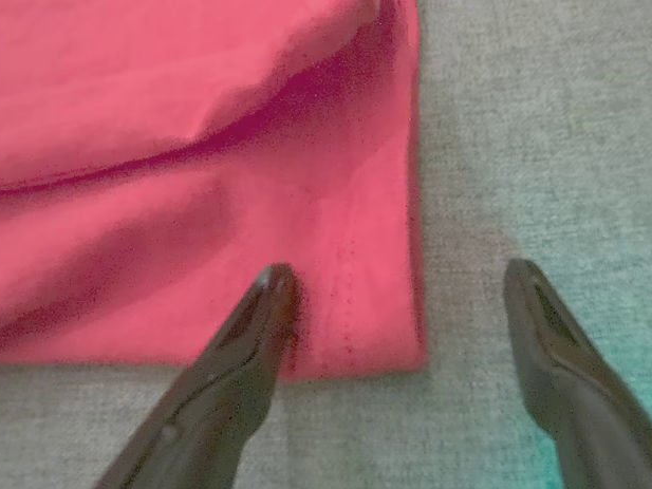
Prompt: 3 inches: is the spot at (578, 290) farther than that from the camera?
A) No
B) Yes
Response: B

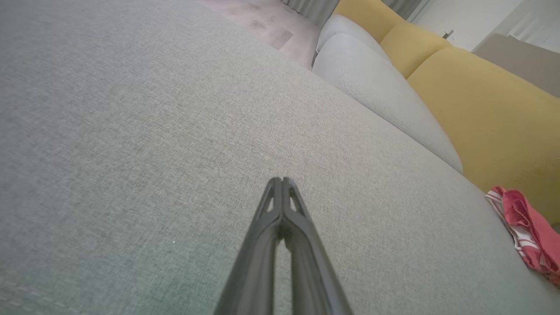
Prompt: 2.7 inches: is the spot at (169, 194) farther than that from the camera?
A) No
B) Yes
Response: B

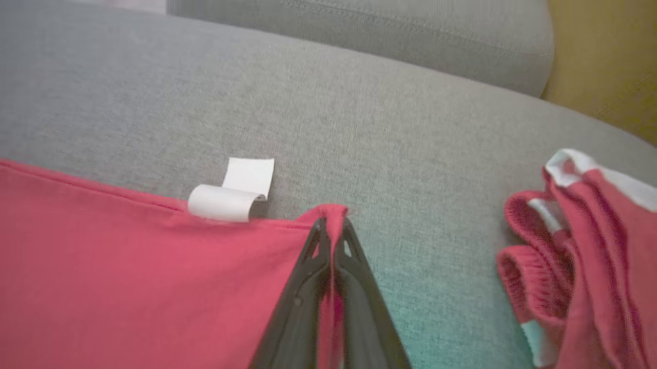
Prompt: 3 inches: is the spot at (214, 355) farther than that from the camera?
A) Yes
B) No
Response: A

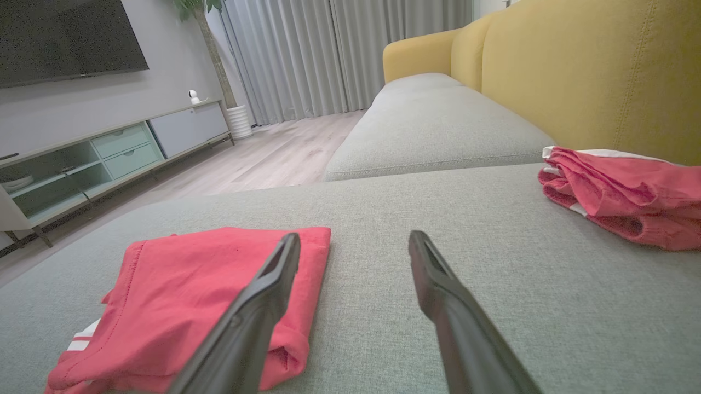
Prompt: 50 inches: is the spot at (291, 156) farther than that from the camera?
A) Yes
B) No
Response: A

